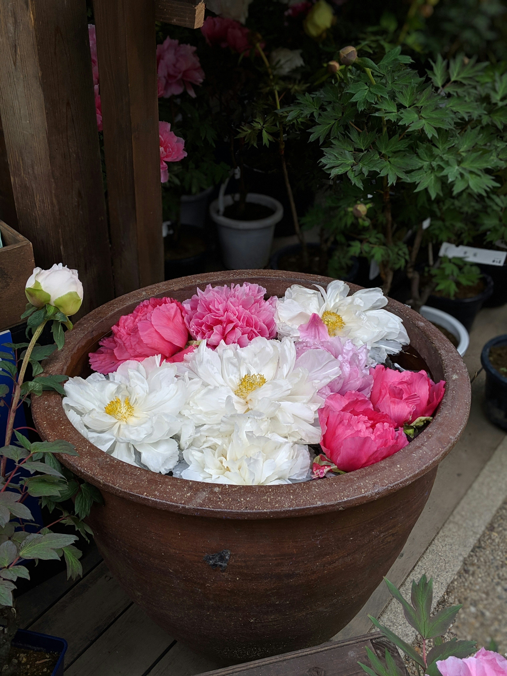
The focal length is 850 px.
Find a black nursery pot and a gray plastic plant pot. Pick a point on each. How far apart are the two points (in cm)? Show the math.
Black nursery pot: pixel (311, 250), depth ≈ 228.4 cm
Gray plastic plant pot: pixel (246, 233), depth ≈ 222.2 cm
Gap in the image plane ≈ 17.8 cm
Depth gap = 228.4 − 222.2 = 6.2 cm
Total distance = √(gap in the image plane² + depth gap²) = √(17.8² + 6.2²) = 18.8 cm
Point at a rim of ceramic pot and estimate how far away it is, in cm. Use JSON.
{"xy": [255, 496], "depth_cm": 111.4}
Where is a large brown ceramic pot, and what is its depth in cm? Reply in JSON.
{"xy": [255, 524], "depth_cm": 112.4}
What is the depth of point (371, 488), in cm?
112.8
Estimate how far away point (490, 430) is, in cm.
193.4
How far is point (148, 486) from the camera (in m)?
1.124
